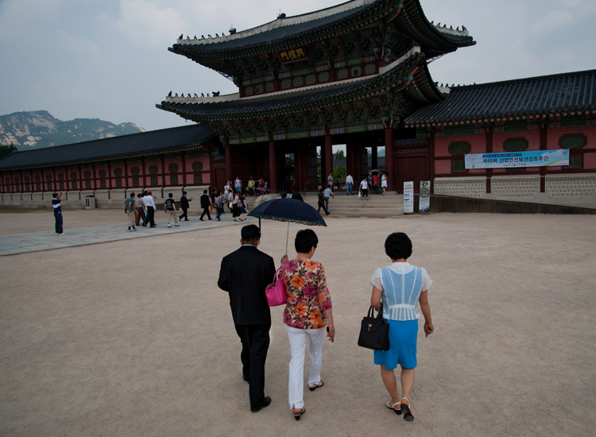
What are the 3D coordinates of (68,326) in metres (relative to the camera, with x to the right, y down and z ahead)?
(-2.89, 1.37, 4.78)

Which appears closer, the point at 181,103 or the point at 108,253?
the point at 108,253

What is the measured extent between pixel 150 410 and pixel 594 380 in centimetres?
374

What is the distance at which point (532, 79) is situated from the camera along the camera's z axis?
20.1 m

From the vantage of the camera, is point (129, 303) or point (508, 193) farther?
point (508, 193)

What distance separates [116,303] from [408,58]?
54.3 feet

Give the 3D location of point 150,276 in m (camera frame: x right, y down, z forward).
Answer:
(-2.83, 1.12, 7.25)

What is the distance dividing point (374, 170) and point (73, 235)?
54.1 ft

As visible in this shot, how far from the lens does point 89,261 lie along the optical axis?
8930 mm

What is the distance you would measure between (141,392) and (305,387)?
141cm

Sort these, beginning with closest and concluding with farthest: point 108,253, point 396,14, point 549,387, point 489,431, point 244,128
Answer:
point 489,431, point 549,387, point 108,253, point 396,14, point 244,128

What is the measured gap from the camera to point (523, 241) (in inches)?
384

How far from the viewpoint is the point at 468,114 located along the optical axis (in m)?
18.1

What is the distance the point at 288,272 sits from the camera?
289 cm

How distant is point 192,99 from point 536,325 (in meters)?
26.4

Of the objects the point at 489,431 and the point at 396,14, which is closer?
the point at 489,431

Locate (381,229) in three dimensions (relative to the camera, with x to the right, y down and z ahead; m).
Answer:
(2.87, 0.37, 13.06)

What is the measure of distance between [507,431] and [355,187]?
73.6 ft

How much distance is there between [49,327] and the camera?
4.77 meters

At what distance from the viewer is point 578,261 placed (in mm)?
7520

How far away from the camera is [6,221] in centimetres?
2111

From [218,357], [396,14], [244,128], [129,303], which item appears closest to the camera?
[218,357]

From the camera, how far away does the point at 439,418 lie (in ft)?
9.21
